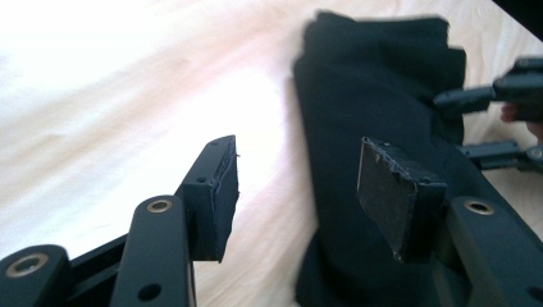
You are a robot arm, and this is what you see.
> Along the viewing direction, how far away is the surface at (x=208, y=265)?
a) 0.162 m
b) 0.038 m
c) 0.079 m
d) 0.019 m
a
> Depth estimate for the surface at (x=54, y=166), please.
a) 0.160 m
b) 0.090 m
a
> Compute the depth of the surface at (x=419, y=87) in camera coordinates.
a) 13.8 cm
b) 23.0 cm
b
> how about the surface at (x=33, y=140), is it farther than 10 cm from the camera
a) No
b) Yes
b
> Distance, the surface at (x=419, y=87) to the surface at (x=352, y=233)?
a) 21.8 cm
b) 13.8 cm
b
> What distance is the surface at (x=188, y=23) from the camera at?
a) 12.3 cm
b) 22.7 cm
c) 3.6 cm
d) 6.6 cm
b
